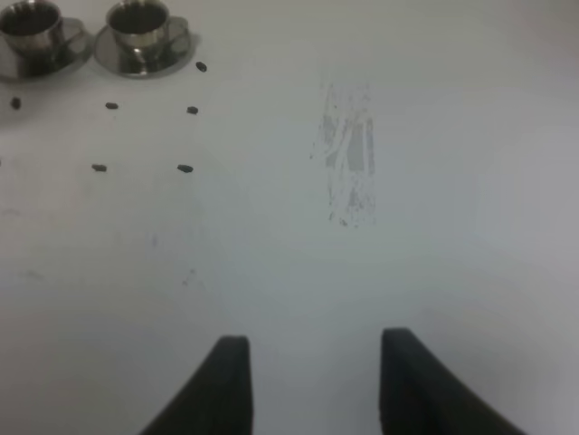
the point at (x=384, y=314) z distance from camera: 38.4 centimetres
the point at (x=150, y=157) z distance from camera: 46.6 centimetres
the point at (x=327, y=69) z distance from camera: 53.6 centimetres
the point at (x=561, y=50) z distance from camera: 55.7 centimetres
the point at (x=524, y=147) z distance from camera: 47.9 centimetres
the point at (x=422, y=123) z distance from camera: 49.4 centimetres
